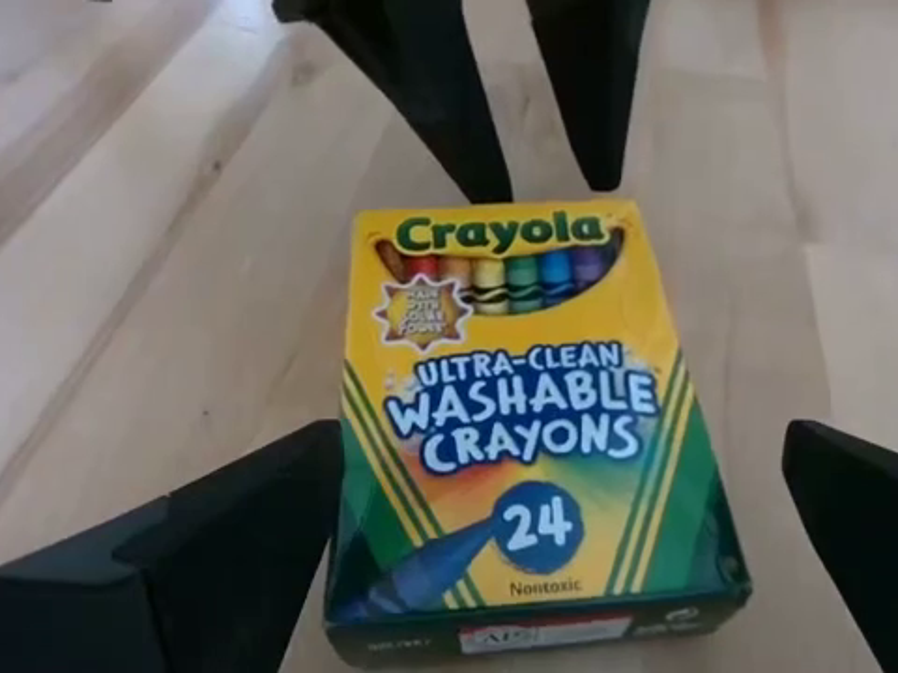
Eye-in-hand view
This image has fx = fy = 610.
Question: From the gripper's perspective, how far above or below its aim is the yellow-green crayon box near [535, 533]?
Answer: Down: 0.5 inches.

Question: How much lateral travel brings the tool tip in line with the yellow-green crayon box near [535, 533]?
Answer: Left: 0.2 inches.

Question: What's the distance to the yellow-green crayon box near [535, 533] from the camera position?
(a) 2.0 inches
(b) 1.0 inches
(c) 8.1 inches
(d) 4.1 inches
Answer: d

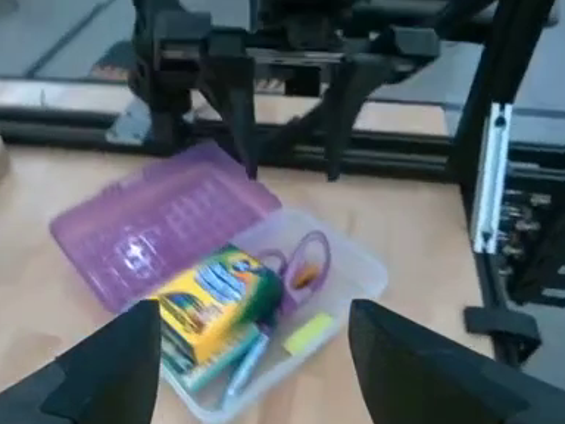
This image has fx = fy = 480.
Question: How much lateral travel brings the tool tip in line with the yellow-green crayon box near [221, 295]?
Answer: Left: 0.2 inches.

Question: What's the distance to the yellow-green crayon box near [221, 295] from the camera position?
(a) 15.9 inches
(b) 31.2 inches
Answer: a

